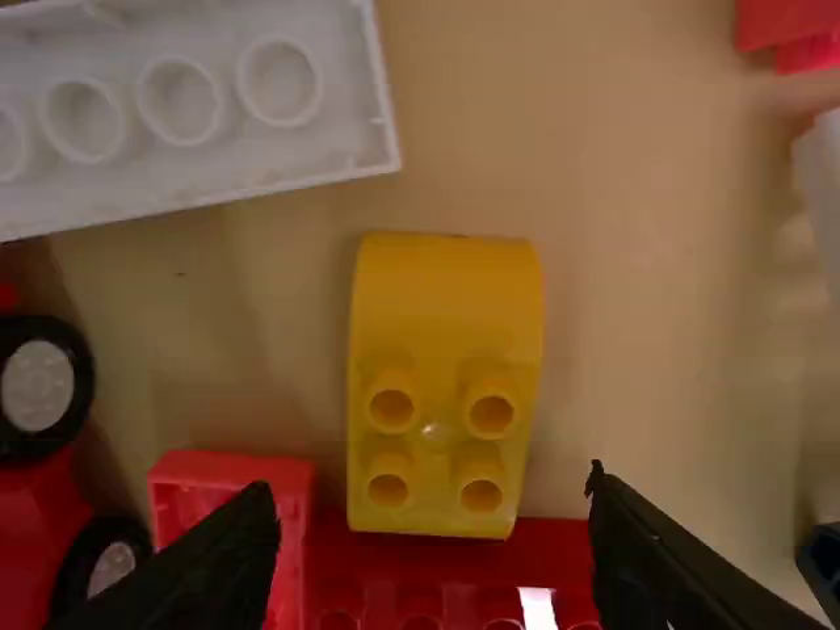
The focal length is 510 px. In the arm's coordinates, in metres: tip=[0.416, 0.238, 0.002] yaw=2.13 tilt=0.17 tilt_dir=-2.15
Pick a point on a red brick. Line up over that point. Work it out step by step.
Red brick: pixel (408, 566)
Spot straight below the gripper: (434, 500)
Gap right in the picture ~ -0.006 m
Gap up in the picture ~ -0.020 m
Picture right, in the arm's axes = (cos(yaw), sin(yaw)) = (cos(2.13), sin(2.13)) = (-0.531, 0.848)
Picture up, in the arm's axes = (-sin(yaw), cos(yaw)) = (-0.848, -0.531)
Move = gap right * picture right + gap up * picture up = -0.006 * (-0.531, 0.848) + (-0.020) * (-0.848, -0.531) = (0.020, 0.006) m
Target = tip + move = (0.416, 0.238) + (0.020, 0.006) = (0.436, 0.244) m
Length of the move = sqrt(0.020**2 + 0.006**2) = 0.021 m
Lined up already (within 0.02 m)? 0.021 >= 0.02, so no
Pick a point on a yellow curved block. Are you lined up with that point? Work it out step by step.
Yellow curved block: pixel (446, 309)
Spot straight below the gripper: (434, 500)
Gap right in the picture ~ 0.002 m
Gap up in the picture ~ 0.037 m
Picture right, in the arm's axes = (cos(yaw), sin(yaw)) = (cos(2.13), sin(2.13)) = (-0.531, 0.848)
Picture up, in the arm's axes = (-sin(yaw), cos(yaw)) = (-0.848, -0.531)
Move = gap right * picture right + gap up * picture up = 0.002 * (-0.531, 0.848) + 0.037 * (-0.848, -0.531) = (-0.032, -0.018) m
Target = tip + move = (0.416, 0.238) + (-0.032, -0.018) = (0.384, 0.220) m
Length of the move = sqrt((-0.032)**2 + (-0.018)**2) = 0.037 m
Lined up (within 0.02 m)? 0.037 >= 0.02, so no
